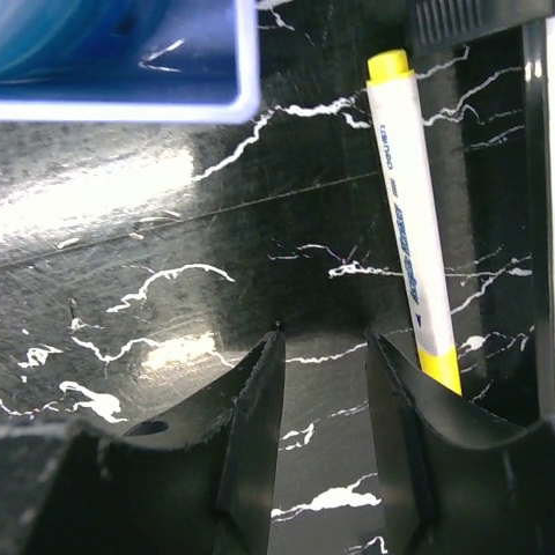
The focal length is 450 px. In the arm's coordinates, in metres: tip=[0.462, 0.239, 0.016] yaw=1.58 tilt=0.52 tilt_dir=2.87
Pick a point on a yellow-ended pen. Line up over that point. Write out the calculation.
Yellow-ended pen: pixel (409, 220)
Where the gripper would land: (320, 335)
Error right in the image ≈ 0.024 m
Error up in the image ≈ 0.041 m
Image right, in the arm's axes = (cos(yaw), sin(yaw)) = (cos(1.58), sin(1.58)) = (-0.009, 1.000)
Image up, in the arm's axes = (-sin(yaw), cos(yaw)) = (-1.000, -0.009)
Move = error right · image right + error up · image up = 0.024 · (-0.009, 1.000) + 0.041 · (-1.000, -0.009) = (-0.041, 0.024) m
Target = tip + move = (0.462, 0.239) + (-0.041, 0.024) = (0.421, 0.263) m
Distance to move = √((-0.041)² + 0.024²) = 0.048 m
Already lined up (within 0.02 m)? 0.048 ≥ 0.02, so no
